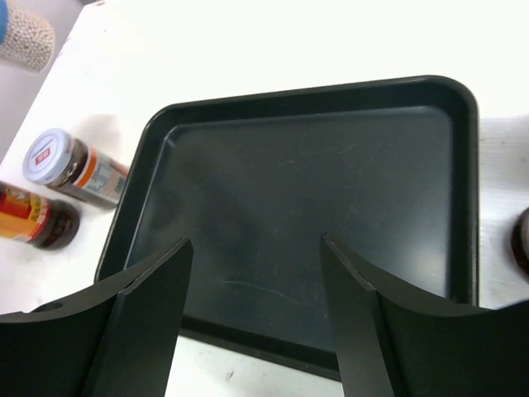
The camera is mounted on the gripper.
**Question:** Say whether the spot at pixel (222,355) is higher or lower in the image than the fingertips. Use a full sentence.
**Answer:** The spot at pixel (222,355) is lower in the image.

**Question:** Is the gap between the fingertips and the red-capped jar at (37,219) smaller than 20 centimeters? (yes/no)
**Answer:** no

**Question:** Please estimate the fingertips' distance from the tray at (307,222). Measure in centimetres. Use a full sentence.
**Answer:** The tray sits 14.6 centimeters from the gripper's fingertips.

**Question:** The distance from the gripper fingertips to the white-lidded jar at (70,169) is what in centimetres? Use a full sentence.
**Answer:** Measured from the fingertips, the white-lidded jar at (70,169) is 27.2 centimeters away.

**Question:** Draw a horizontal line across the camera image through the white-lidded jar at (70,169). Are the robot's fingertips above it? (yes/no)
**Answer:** No.

